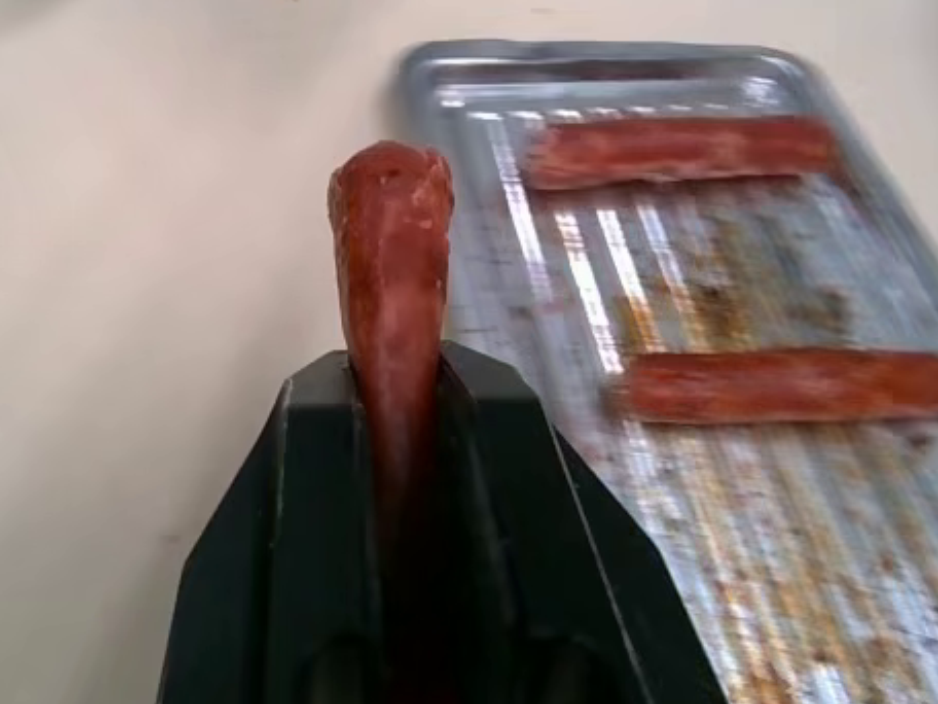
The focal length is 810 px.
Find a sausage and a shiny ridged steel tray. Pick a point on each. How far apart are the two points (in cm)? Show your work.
Sausage: pixel (774, 385), depth: about 18.9 cm
Shiny ridged steel tray: pixel (844, 556), depth: about 18.7 cm
Difference across the image: about 4.3 cm
Depth difference = 18.9 - 18.7 = 0.2 cm
Total distance = sqrt(difference across the image^2 + depth difference^2) = sqrt(4.3^2 + 0.2^2) = 4.3 cm
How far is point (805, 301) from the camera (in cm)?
21.8
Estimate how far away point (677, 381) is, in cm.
18.7
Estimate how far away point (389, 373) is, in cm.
8.3
